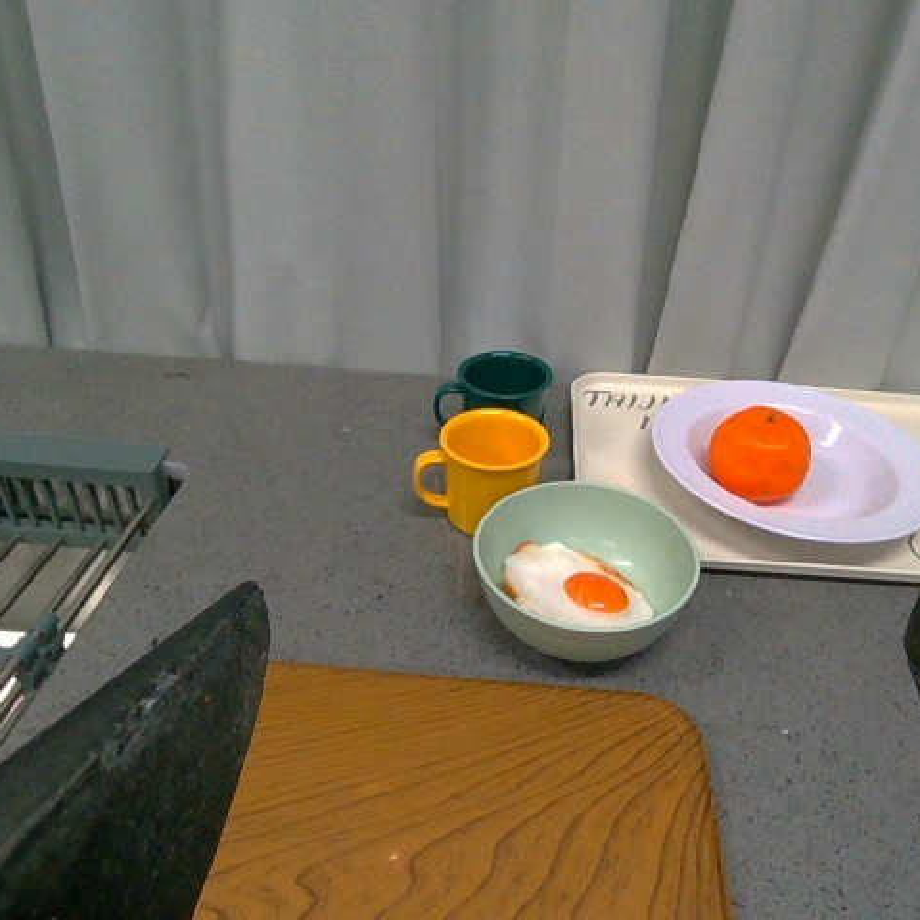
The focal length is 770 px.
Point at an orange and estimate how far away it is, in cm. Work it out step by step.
Pixel: (761, 445)
Endpoints: (710, 455), (809, 455)
Apparent size = 809 - 710 = 99 px
Actual size ≈ 7.2 cm
Depth = focal length × actual size / apparent size = 770 × 7.2 / 99 = 56.0 cm
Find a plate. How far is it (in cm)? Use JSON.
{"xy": [871, 489], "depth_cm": 61.7}
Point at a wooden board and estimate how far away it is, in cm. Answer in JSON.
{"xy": [416, 796], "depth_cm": 36.0}
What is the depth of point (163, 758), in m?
0.07
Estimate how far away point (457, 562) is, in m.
0.52
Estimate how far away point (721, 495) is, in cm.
57.0
